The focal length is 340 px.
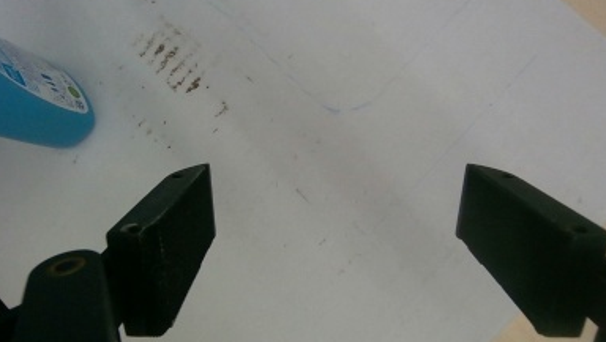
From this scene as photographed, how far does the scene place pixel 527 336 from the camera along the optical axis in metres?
0.255

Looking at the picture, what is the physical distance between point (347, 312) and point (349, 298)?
1.1cm

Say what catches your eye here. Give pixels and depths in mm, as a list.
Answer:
- bottle (21, 95): 219 mm

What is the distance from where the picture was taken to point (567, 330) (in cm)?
7.1

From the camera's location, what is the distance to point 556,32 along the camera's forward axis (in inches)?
10.73

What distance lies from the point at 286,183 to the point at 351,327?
0.121 m

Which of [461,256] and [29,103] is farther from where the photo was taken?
[461,256]

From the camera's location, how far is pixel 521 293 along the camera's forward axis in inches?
3.08

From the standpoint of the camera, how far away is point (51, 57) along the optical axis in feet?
0.980

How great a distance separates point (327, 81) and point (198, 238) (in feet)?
0.713

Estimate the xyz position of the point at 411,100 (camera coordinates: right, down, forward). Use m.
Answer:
(0.087, -0.057, 0.276)

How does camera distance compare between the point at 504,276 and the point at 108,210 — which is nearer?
the point at 504,276

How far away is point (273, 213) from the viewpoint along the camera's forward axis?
0.275m

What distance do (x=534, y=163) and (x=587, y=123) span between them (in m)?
0.053

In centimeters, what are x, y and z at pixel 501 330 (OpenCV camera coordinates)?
(14.8, 11.9, 25.7)

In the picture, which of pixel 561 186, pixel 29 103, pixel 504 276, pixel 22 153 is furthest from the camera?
pixel 22 153

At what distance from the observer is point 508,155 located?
0.876 feet

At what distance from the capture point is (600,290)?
6.6 cm
